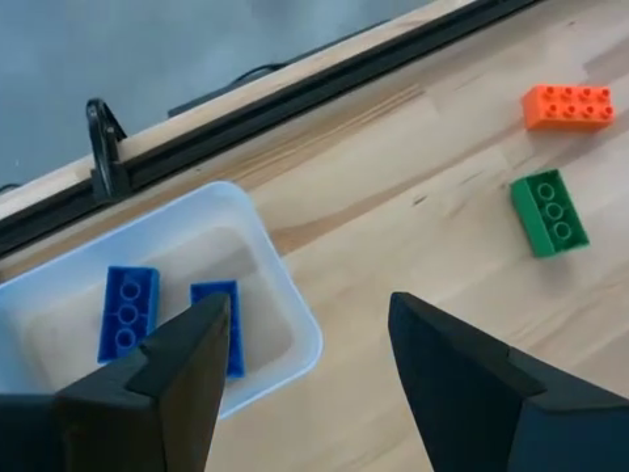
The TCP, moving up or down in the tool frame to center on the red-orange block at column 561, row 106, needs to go 40 millimetres up.
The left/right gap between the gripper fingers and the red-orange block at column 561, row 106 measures 224 millimetres to the right.
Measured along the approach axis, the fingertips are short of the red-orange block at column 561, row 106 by 270 millimetres.
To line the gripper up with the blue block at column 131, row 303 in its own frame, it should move 111 millimetres to the left and 85 millimetres down.
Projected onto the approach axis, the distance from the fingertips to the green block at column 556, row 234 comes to 207 millimetres.
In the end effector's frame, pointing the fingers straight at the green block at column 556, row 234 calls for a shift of 201 millimetres to the right and 50 millimetres down.
